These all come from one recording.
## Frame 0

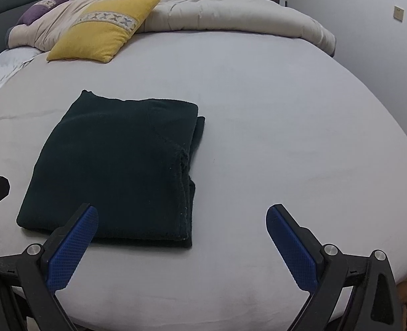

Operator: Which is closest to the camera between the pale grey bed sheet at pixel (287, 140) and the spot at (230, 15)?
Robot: pale grey bed sheet at pixel (287, 140)
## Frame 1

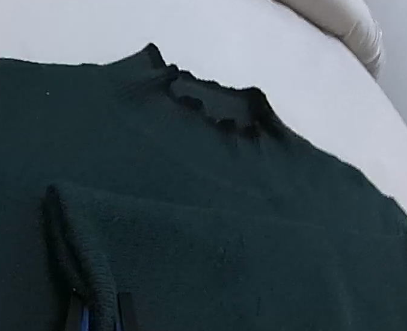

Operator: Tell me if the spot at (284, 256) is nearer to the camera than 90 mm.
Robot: nope
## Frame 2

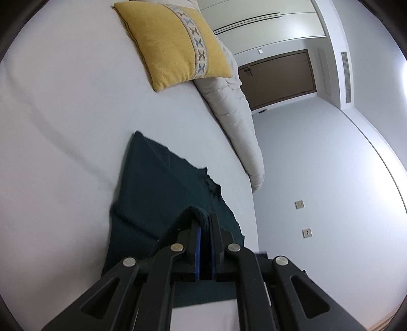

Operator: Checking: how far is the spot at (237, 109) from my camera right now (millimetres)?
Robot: 728
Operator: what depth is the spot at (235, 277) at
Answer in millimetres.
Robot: 65
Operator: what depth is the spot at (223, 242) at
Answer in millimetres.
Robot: 86
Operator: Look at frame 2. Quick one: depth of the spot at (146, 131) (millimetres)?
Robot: 279
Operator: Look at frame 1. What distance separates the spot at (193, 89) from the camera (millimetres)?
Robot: 226
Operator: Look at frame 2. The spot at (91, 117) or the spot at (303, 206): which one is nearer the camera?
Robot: spot at (91, 117)
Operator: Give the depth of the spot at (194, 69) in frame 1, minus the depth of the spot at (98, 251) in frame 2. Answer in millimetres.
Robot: 140
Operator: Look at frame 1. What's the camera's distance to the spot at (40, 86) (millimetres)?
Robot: 155
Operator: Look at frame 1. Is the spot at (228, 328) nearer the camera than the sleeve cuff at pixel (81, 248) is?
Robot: nope
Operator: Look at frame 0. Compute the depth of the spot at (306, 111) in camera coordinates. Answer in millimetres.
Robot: 378
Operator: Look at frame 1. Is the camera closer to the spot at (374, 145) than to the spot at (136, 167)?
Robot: nope
